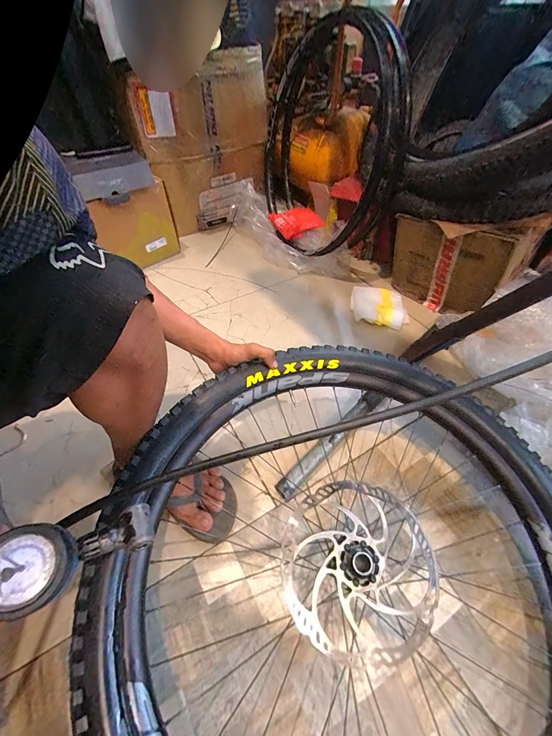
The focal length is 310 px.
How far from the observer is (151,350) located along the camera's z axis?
0.32 meters

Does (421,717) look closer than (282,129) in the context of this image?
Yes

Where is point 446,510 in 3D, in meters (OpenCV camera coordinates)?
(0.303, 0.254, 0.558)

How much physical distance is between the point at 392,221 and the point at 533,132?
1.191 feet

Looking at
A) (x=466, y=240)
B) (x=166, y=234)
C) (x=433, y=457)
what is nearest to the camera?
(x=433, y=457)

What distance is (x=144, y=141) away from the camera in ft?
3.15

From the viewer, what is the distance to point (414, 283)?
3.086ft

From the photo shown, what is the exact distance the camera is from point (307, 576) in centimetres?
50.1

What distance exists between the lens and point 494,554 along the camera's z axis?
0.51 meters

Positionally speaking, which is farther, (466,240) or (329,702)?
(466,240)

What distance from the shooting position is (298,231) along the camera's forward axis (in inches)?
43.73

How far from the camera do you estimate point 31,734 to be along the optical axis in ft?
1.32

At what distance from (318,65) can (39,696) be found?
158.4cm

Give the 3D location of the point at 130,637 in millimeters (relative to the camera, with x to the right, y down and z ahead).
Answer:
(-174, 322, 376)

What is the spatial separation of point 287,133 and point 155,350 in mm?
1164

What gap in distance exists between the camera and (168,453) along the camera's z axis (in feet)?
1.57

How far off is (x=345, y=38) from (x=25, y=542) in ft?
4.17

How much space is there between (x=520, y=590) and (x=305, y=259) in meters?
0.94

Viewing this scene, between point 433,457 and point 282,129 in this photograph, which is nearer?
point 433,457

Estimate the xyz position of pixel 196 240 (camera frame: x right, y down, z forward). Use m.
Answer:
(-0.301, -0.482, 1.188)

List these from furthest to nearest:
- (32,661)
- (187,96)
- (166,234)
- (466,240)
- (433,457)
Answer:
(166,234)
(187,96)
(466,240)
(433,457)
(32,661)

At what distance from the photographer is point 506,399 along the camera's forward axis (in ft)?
2.22

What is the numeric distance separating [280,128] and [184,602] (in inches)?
55.01
